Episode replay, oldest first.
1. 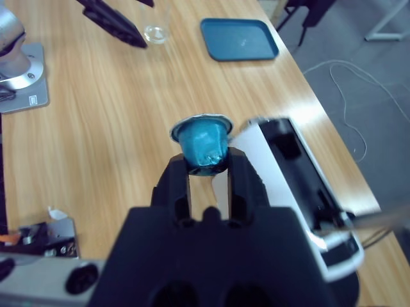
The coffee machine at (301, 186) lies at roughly 0.223 metres from the camera.
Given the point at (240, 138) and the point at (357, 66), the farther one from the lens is the point at (357, 66).
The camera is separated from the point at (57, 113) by 0.413 metres.
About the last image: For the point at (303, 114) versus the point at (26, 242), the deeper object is the point at (303, 114).
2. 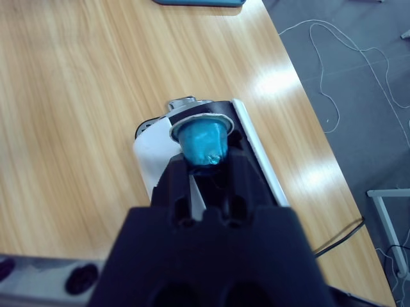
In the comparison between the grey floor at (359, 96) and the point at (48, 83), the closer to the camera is the point at (48, 83).
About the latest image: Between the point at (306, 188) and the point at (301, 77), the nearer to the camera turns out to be the point at (306, 188).
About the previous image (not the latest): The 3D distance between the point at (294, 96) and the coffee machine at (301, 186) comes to 0.445 metres.
